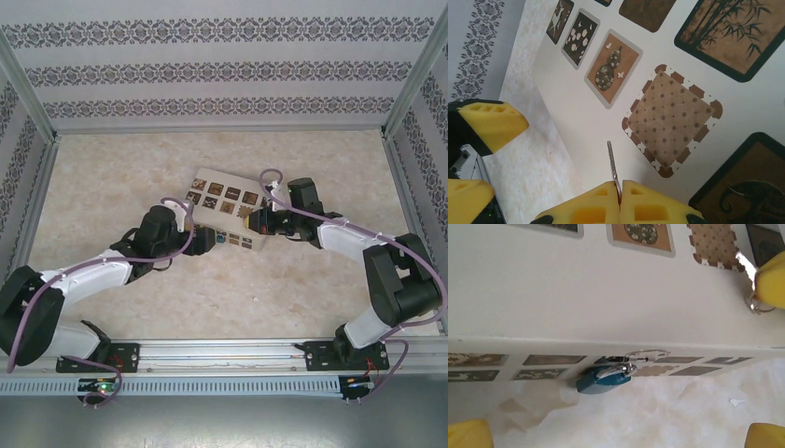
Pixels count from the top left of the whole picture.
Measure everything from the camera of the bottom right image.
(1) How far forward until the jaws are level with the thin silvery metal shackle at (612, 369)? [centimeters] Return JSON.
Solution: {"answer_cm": 6.8}
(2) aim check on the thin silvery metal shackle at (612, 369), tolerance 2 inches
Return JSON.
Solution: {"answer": true}
